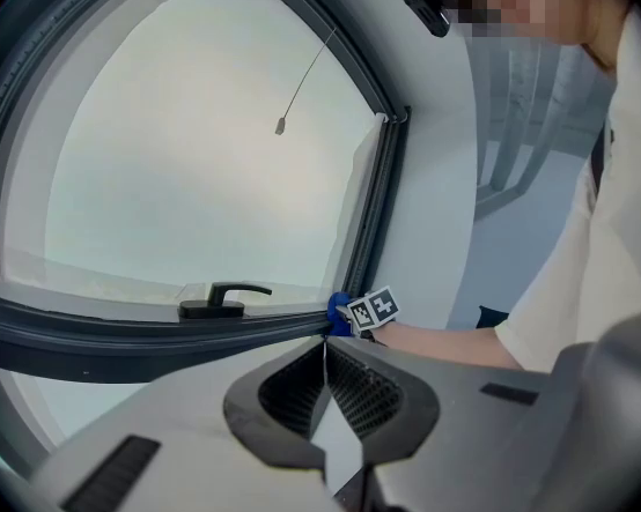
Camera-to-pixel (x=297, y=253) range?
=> approx. 43.7 cm
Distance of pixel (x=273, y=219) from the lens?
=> approx. 36.0 cm
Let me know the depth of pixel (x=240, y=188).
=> approx. 29.1 cm
